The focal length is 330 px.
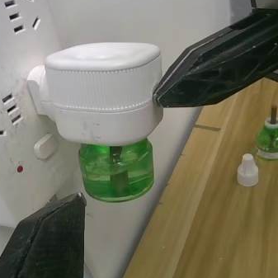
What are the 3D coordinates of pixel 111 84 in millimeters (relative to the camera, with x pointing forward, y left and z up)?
(149, 12, 24)

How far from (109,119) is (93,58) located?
28 millimetres

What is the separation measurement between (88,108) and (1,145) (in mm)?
56

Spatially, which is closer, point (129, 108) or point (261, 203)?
point (129, 108)

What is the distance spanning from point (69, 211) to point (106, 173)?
2.91 inches

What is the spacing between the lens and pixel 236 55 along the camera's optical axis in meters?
0.146

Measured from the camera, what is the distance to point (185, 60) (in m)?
0.148

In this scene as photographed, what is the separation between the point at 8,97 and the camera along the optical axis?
17.6 cm

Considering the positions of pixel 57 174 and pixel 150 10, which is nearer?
pixel 57 174

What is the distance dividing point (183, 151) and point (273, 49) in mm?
333

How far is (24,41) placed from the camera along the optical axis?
6.94 inches

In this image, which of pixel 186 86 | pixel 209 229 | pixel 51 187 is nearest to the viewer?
pixel 186 86

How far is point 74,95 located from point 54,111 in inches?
0.97

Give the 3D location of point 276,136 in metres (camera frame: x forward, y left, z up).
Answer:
(0.429, -0.185, 0.003)

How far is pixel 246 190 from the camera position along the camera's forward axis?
409 mm

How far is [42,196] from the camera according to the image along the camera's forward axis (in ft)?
0.693

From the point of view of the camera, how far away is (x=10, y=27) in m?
0.168

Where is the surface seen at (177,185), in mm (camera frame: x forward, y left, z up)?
(423, -51, -62)

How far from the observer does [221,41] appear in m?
0.148

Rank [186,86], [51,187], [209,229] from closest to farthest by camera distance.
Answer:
[186,86] → [51,187] → [209,229]

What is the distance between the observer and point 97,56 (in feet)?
0.512

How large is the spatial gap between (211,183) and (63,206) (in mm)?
350

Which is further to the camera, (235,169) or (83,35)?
(235,169)
